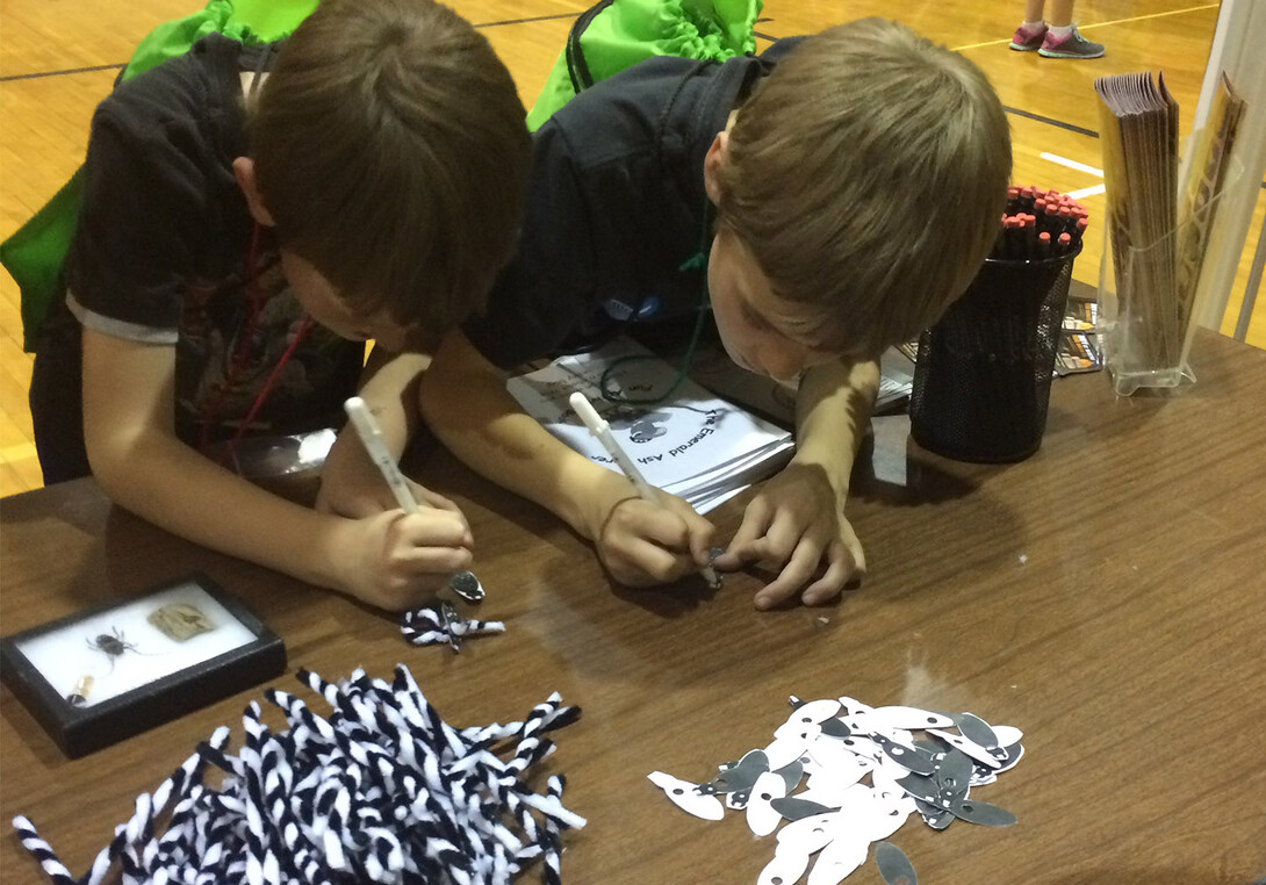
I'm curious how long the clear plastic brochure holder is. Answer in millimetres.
175
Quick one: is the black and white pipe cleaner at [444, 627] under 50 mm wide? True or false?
True.
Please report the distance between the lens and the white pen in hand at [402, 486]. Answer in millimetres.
1054
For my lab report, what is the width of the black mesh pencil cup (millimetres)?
86
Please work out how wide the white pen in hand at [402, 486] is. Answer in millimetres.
11
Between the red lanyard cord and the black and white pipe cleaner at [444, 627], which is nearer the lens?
black and white pipe cleaner
